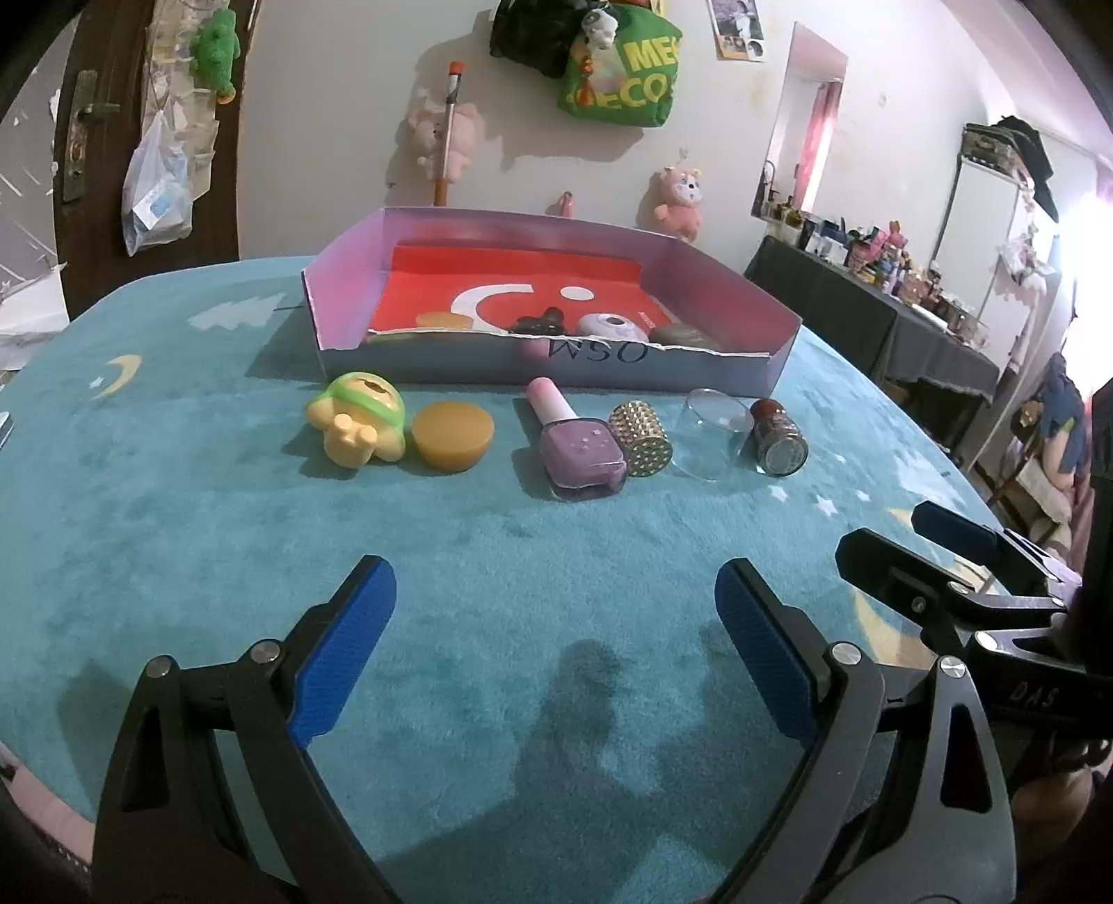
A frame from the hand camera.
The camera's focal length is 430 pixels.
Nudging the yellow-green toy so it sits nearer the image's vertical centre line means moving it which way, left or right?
right
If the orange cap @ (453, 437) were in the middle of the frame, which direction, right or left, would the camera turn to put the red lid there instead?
right
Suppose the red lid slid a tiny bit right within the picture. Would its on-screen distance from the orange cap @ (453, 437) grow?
yes
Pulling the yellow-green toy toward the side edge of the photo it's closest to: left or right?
left
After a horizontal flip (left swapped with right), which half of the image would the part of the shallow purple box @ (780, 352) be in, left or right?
left
